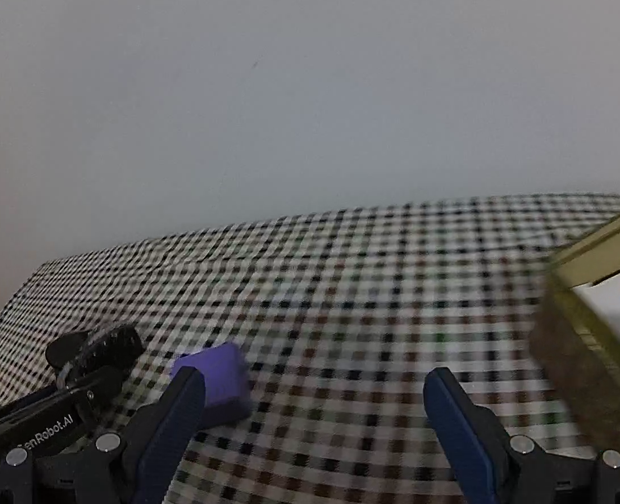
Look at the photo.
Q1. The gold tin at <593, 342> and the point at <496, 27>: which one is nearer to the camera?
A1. the gold tin at <593, 342>

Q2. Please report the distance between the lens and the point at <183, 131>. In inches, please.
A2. 11.4in

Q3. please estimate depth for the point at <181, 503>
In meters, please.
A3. 0.120m

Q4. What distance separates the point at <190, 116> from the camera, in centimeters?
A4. 27.9cm

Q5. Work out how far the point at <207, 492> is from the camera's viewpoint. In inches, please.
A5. 4.8in

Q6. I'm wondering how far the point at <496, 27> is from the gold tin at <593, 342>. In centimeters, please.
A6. 21.4cm

